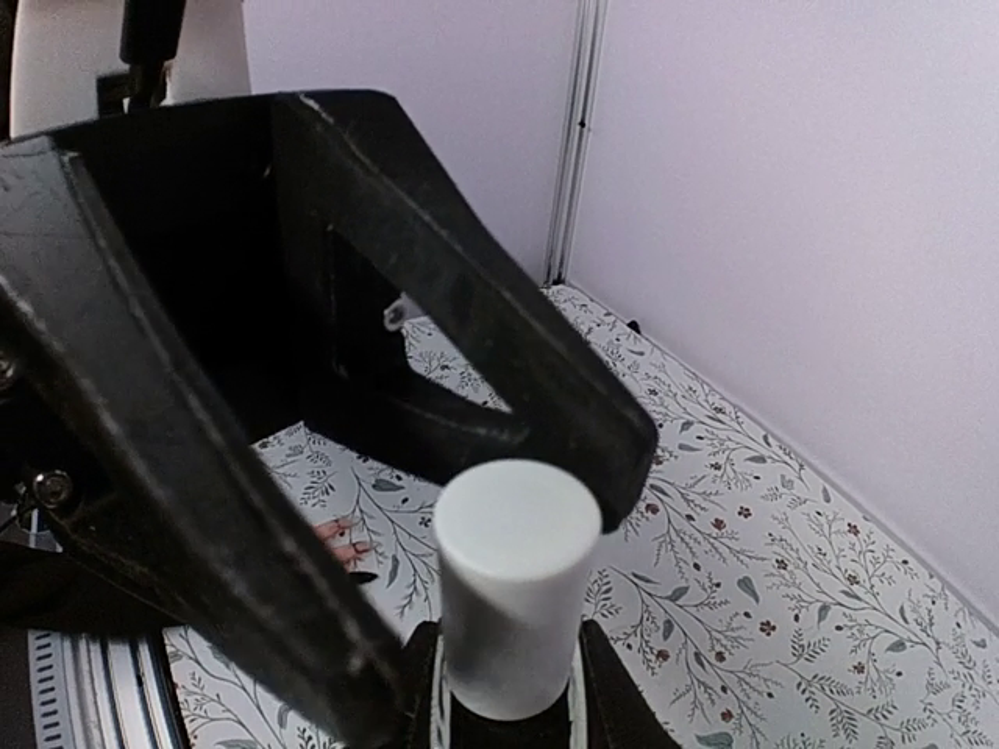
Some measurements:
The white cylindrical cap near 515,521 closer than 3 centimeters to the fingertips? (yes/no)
no
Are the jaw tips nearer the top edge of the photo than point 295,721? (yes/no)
yes
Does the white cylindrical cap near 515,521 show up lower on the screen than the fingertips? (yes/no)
no
